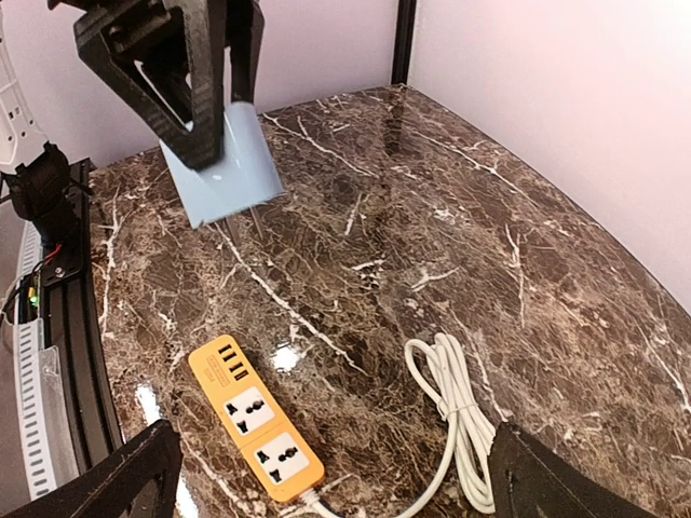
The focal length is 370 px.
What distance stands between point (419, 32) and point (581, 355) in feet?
2.414

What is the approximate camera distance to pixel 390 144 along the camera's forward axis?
0.607 meters

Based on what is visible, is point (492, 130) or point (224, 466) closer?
point (224, 466)

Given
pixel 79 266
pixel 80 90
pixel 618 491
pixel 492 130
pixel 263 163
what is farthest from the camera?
pixel 492 130

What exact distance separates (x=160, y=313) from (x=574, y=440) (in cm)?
46.1

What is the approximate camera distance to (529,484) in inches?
2.77

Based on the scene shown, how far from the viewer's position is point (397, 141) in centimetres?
61.3

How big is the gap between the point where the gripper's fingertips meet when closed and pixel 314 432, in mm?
234

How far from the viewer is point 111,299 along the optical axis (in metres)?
0.387

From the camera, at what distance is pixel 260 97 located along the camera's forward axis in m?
0.704

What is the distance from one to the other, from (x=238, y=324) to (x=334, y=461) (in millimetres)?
171

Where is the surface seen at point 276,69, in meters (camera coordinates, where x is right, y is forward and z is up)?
(-0.118, 0.678, 0.387)

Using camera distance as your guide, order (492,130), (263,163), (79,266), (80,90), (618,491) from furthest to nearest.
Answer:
(492,130), (80,90), (79,266), (618,491), (263,163)

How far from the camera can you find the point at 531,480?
0.228 ft

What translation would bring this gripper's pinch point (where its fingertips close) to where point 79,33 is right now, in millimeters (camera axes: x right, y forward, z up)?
(-103, 11, 143)

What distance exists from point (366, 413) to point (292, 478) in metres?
0.095

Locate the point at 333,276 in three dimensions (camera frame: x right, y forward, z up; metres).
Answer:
(-0.002, 0.419, -0.019)

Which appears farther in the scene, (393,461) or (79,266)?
(79,266)

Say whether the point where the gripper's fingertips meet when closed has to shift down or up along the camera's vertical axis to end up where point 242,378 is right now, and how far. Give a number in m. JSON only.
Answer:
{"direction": "down", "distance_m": 0.051}

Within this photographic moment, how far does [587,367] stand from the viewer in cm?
34.0

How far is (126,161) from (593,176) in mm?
807

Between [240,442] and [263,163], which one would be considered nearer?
[263,163]

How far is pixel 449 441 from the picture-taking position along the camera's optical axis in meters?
0.278

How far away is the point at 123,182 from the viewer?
53.5cm

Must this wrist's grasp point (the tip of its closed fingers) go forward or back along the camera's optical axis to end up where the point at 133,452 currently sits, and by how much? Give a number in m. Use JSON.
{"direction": "back", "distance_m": 0.023}

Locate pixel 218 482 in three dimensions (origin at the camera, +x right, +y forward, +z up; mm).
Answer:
(-100, 268, -191)

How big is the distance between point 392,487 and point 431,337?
0.158 metres
